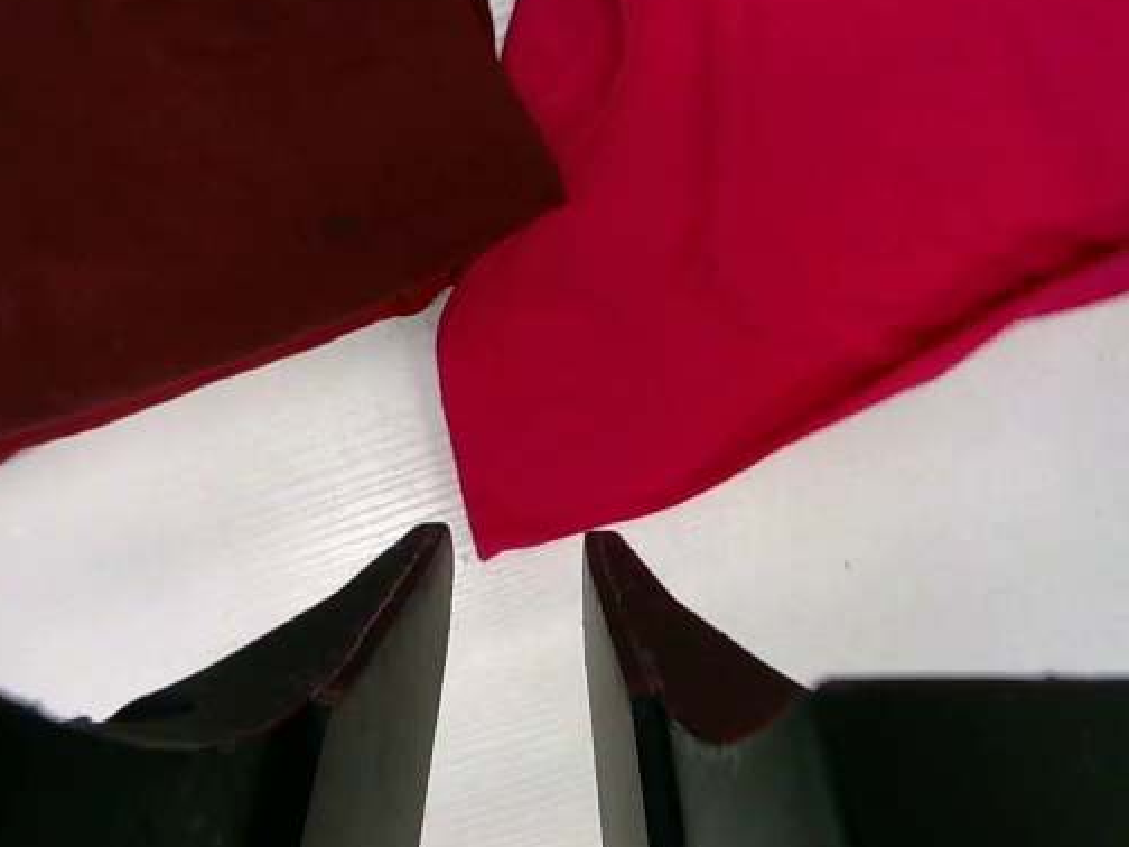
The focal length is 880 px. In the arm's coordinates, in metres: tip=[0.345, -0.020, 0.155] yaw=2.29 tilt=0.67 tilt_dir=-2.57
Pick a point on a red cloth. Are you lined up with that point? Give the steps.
Red cloth: pixel (863, 131)
Going straight down, the gripper lands at: (485, 407)
Gap right in the image: about 0.116 m
Gap up in the image: about 0.086 m
Image right, in the arm's axes = (cos(yaw), sin(yaw)) = (cos(2.29), sin(2.29)) = (-0.659, 0.752)
Image up, in the arm's axes = (-sin(yaw), cos(yaw)) = (-0.752, -0.659)
Move = gap right * image right + gap up * image up = 0.116 * (-0.659, 0.752) + 0.086 * (-0.752, -0.659) = (-0.141, 0.031) m
Goal = tip + move = (0.345, -0.020) + (-0.141, 0.031) = (0.204, 0.011) m
Length of the move = sqrt((-0.141)^2 + 0.031^2) = 0.144 m
Lined up (within 0.02 m)? 0.144 >= 0.02, so no
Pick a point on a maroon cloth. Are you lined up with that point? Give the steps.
Maroon cloth: pixel (166, 140)
Going straight down, the gripper lands at: (485, 407)
Gap right in the image: about -0.077 m
Gap up in the image: about 0.076 m
Image right, in the arm's axes = (cos(yaw), sin(yaw)) = (cos(2.29), sin(2.29)) = (-0.659, 0.752)
Image up, in the arm's axes = (-sin(yaw), cos(yaw)) = (-0.752, -0.659)
Move = gap right * image right + gap up * image up = -0.077 * (-0.659, 0.752) + 0.076 * (-0.752, -0.659) = (-0.006, -0.108) m
Goal = tip + move = (0.345, -0.020) + (-0.006, -0.108) = (0.339, -0.128) m
Length of the move = sqrt((-0.006)^2 + (-0.108)^2) = 0.108 m
Lined up (within 0.02 m)? 0.108 >= 0.02, so no
